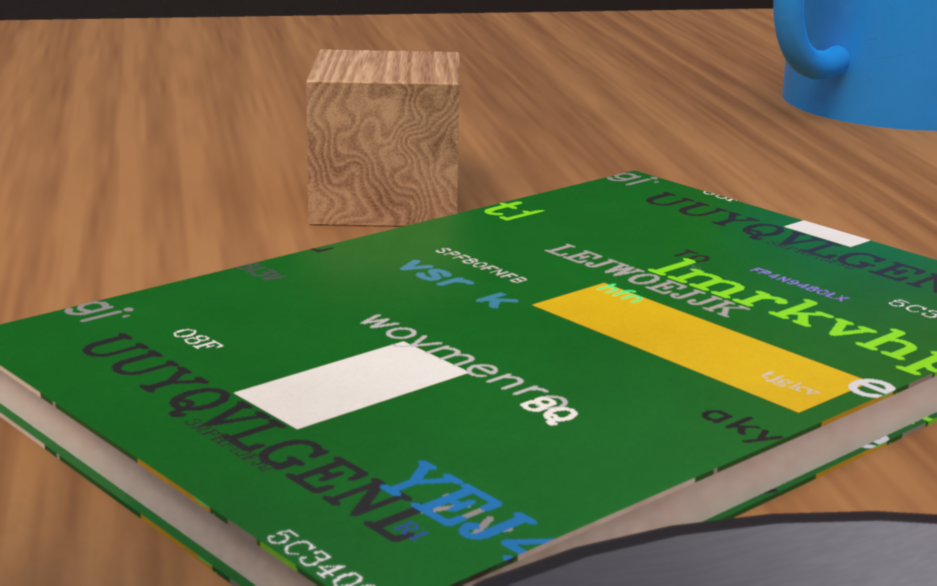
- Calculate the distance from the surface at (801, 102) to the cube at (382, 137). Answer in a sentence.
- The straight-line distance between the surface at (801, 102) and the cube at (382, 137) is 20.8 centimetres.
- Calculate the distance from the surface at (397, 517) to the surface at (735, 195). Answer in a sentence.
- The straight-line distance between the surface at (397, 517) and the surface at (735, 195) is 24.1 centimetres.
- Calculate the distance from the surface at (370, 573) to the surface at (516, 392). Answer in a sentence.
- The straight-line distance between the surface at (370, 573) and the surface at (516, 392) is 7.1 centimetres.
- Calculate the distance from the surface at (889, 83) to the surface at (25, 168). Answer in a sentence.
- The straight-line distance between the surface at (889, 83) and the surface at (25, 168) is 28.9 centimetres.
- Guess how far the cube at (382, 137) is from the lens. Answer in a sentence.
- The distance from the camera to the cube at (382, 137) is 41.9 centimetres.
- What distance is the surface at (801, 102) from the camera at? Answer in a sentence.
- The surface at (801, 102) lies at roughly 56.7 centimetres from the camera.
